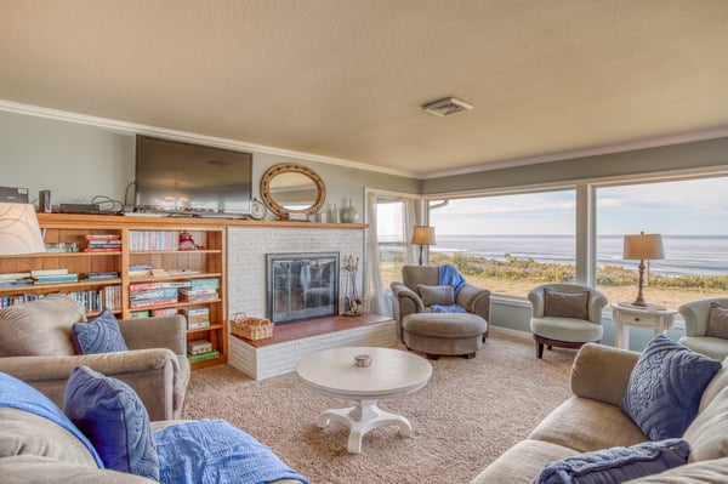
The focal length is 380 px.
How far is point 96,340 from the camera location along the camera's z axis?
2.12 meters

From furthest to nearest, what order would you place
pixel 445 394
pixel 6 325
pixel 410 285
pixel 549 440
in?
pixel 410 285 → pixel 445 394 → pixel 6 325 → pixel 549 440

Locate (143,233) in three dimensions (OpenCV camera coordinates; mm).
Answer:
(-1994, -77, 3396)

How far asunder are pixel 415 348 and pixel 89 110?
3.69 meters

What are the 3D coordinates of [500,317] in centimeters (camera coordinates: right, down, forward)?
(184, 102, 507)

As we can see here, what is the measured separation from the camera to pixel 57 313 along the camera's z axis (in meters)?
2.19

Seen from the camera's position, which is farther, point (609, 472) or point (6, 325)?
point (6, 325)

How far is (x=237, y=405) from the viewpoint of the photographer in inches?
112

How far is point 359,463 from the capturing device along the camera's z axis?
213 cm

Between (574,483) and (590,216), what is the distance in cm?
424

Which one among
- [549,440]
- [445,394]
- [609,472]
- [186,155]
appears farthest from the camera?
[186,155]

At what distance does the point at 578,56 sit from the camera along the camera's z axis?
6.88 feet

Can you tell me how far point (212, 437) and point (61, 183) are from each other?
2.82m

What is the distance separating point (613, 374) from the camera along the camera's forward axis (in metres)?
1.92

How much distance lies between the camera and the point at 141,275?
11.2 feet

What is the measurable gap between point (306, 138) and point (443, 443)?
2.99 metres

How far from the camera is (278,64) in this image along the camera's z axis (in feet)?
7.26

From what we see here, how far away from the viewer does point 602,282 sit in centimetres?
436

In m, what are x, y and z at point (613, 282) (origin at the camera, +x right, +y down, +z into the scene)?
(2.85, 0.46, 4.29)

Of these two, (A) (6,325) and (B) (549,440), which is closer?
(B) (549,440)

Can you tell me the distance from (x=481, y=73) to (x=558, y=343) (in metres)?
2.81

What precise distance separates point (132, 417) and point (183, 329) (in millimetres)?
1712

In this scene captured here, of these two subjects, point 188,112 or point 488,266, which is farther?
point 488,266
